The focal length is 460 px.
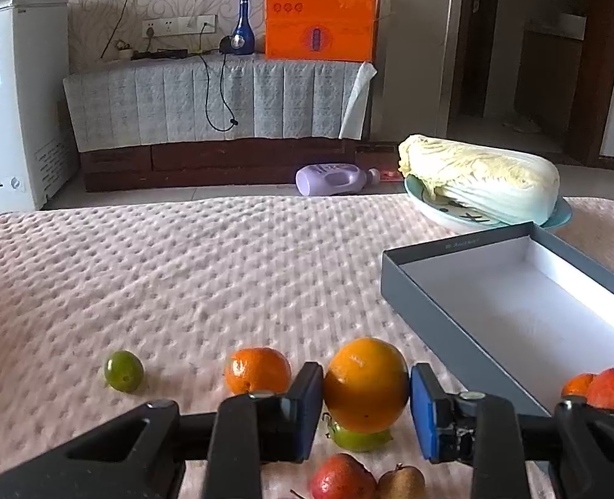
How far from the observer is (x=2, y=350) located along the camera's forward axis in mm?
309

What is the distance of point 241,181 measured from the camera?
1.85 metres

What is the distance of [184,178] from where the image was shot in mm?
1827

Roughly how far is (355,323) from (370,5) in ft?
5.00

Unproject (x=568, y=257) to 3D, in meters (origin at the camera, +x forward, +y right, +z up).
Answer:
(0.379, 0.241, -0.006)

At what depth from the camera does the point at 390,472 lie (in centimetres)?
21.3

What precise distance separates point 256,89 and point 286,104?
131 mm

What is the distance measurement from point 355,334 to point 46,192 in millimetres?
1783

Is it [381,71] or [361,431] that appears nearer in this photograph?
[361,431]

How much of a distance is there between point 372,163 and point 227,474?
1966 millimetres

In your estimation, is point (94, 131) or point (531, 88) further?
point (531, 88)

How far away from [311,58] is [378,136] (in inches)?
26.19

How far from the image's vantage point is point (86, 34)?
1.86 meters

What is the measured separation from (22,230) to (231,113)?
1311mm

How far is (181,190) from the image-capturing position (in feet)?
6.01

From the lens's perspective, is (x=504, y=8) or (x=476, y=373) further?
(x=504, y=8)

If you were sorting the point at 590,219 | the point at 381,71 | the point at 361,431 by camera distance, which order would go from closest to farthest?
the point at 361,431
the point at 590,219
the point at 381,71

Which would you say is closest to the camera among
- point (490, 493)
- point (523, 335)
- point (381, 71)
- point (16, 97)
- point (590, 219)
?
point (490, 493)

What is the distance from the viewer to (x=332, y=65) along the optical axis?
5.381 ft

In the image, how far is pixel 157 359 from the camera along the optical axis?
316mm

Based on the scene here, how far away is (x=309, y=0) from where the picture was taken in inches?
60.15

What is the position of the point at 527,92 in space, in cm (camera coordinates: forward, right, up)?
(318.5, 170.0, 125.9)

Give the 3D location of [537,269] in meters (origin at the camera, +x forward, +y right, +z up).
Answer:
(0.417, 0.227, -0.019)
